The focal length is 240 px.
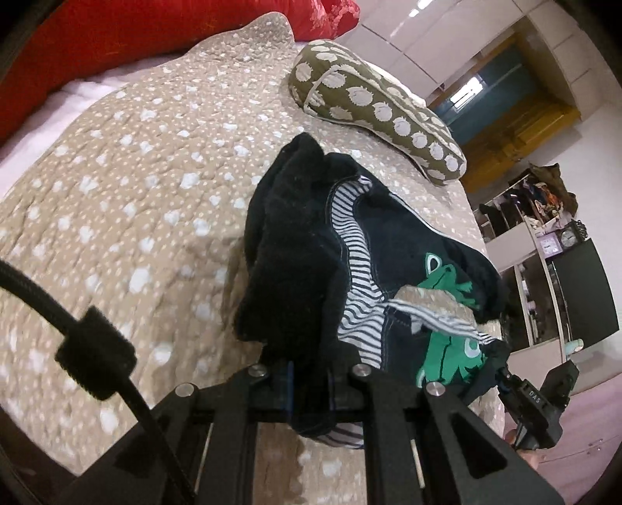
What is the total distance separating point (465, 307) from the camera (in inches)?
12.52

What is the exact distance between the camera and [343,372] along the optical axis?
0.084m

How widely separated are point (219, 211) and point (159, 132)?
0.109m

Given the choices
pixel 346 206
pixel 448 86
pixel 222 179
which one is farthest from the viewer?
pixel 448 86

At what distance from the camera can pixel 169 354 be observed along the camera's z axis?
12.0cm

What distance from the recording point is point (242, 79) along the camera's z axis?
11.40 inches

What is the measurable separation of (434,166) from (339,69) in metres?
0.279

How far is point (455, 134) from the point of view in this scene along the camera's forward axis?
245.4cm

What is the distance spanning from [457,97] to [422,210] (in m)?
3.018

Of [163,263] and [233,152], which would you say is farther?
[233,152]

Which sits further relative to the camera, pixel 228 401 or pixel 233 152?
pixel 233 152

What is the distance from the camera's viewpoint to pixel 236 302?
15.9 cm

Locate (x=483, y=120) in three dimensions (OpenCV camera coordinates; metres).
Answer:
(2.311, -1.863, 2.116)

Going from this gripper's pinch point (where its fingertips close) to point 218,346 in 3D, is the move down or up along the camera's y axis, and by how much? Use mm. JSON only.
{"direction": "down", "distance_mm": 20}

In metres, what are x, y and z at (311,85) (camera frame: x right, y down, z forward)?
(0.002, -0.267, 0.291)

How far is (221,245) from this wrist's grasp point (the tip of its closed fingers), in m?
0.090

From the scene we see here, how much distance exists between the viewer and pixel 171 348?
12.2 centimetres

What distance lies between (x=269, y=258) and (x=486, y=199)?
260.7cm

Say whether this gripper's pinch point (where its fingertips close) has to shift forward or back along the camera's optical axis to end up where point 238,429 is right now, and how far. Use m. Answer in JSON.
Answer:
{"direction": "back", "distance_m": 0.078}

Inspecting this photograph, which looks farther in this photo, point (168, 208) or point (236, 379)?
point (168, 208)

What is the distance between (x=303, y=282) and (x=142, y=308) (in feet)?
0.340

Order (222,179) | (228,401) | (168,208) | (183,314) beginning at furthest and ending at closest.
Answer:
(222,179)
(168,208)
(183,314)
(228,401)

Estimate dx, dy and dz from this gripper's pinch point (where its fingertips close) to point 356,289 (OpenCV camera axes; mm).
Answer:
(38, -11, 60)

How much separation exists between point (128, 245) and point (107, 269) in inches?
0.93

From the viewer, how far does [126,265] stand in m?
0.125

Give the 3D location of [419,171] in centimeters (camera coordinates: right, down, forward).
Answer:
(24.0, -19.7, 45.7)

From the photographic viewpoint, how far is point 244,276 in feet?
0.560
